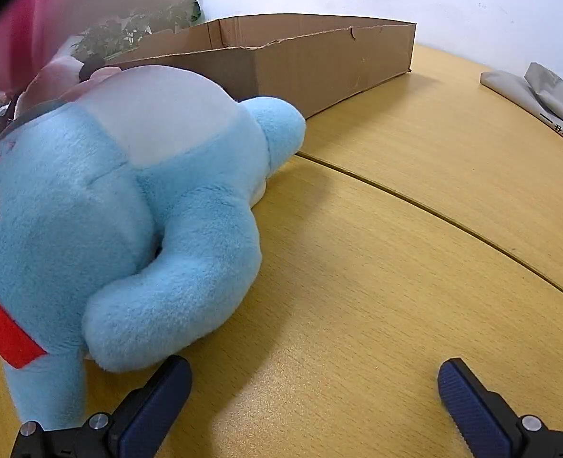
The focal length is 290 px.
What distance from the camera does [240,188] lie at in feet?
0.40

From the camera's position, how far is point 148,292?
0.276 feet

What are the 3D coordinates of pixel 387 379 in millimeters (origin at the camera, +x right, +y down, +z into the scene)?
(41, 58, 97)

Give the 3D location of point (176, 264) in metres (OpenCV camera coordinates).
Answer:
(-0.035, 0.011, 0.093)

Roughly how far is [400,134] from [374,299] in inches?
6.43

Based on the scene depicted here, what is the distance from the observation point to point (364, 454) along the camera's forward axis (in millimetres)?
78

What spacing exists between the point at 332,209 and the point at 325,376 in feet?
0.31

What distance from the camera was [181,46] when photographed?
0.51 m

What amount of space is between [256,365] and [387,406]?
0.06 meters

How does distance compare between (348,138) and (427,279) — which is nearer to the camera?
(427,279)

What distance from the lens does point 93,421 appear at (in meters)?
0.06

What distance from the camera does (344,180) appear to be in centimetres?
18.5

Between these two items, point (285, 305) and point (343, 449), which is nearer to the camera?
point (343, 449)

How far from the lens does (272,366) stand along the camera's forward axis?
10.8 centimetres

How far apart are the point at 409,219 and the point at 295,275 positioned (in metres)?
0.07

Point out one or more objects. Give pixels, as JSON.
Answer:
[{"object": "blue plush", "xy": [121, 214]}]

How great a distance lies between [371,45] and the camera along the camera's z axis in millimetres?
276

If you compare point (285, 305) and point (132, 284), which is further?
point (285, 305)
